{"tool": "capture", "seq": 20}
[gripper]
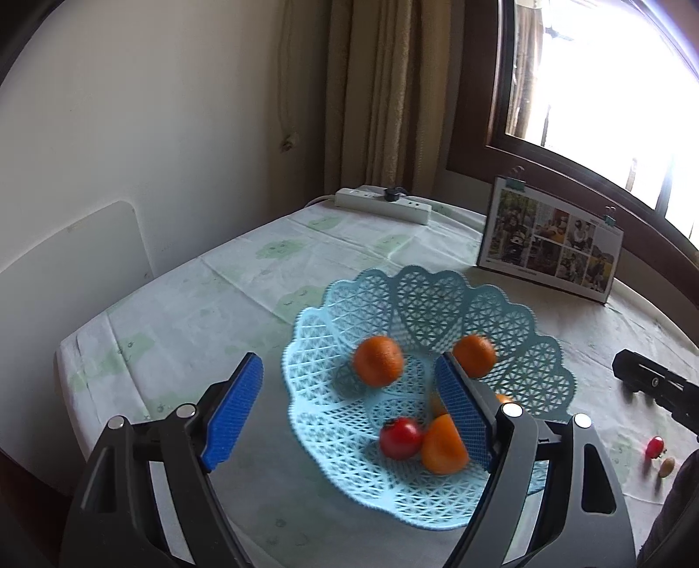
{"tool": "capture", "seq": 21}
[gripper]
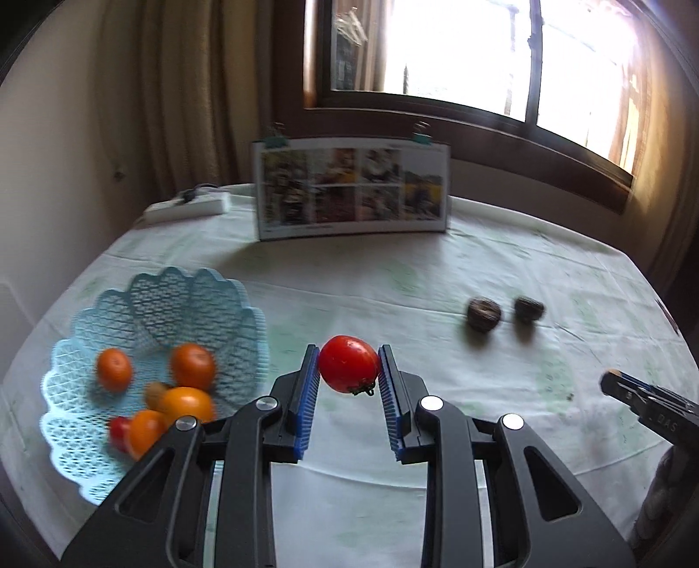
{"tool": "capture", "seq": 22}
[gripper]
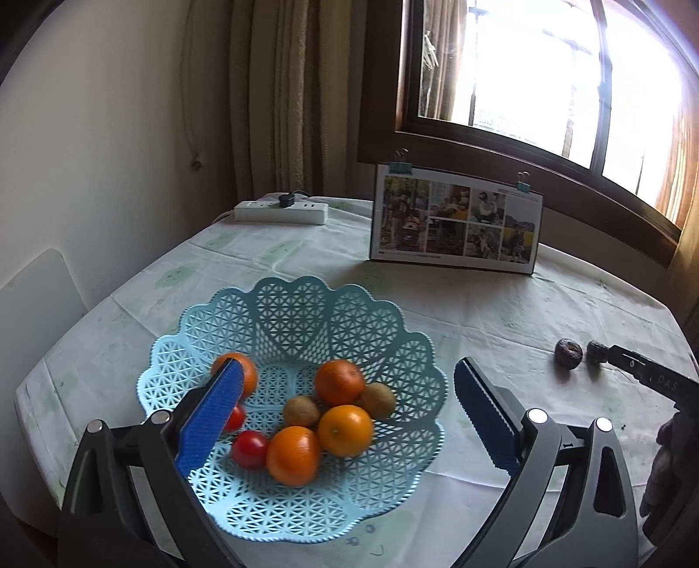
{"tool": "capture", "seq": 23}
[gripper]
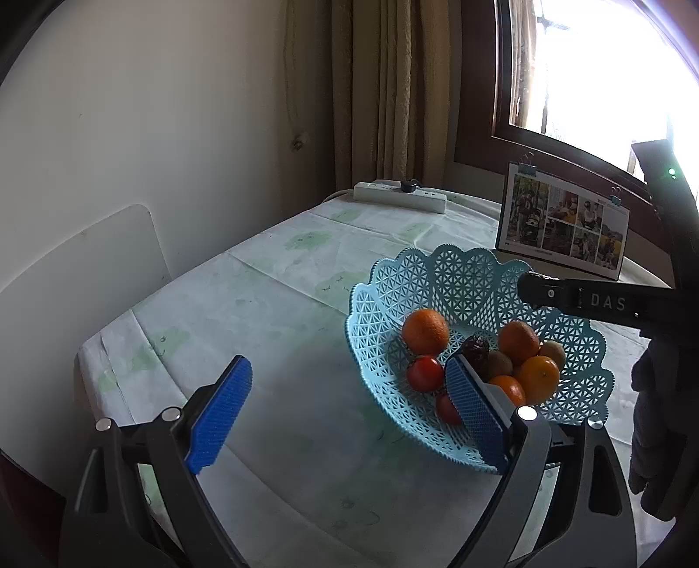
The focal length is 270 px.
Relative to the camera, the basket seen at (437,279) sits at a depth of 0.249 m.
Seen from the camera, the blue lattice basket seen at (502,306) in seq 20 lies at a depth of 0.220 m.
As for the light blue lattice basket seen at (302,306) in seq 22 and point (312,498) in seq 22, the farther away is the light blue lattice basket seen at (302,306) in seq 22.
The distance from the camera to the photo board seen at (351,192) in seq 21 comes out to 0.361 m.
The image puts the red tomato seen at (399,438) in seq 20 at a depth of 0.143 m.
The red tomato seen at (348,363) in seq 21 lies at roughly 0.105 m from the camera.
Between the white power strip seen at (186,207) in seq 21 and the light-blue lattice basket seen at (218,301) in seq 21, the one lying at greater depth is the white power strip.
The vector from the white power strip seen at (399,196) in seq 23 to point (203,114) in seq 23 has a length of 0.484 m.
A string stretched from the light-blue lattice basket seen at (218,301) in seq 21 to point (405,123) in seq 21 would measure 0.691 m.
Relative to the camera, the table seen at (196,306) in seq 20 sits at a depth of 0.258 m.
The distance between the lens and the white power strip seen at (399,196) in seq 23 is 0.494 m.
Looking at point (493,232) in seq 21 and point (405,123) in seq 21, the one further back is point (405,123) in seq 21.
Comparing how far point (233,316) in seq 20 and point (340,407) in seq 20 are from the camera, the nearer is point (340,407) in seq 20.
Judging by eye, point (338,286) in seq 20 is 0.213 m from the camera.
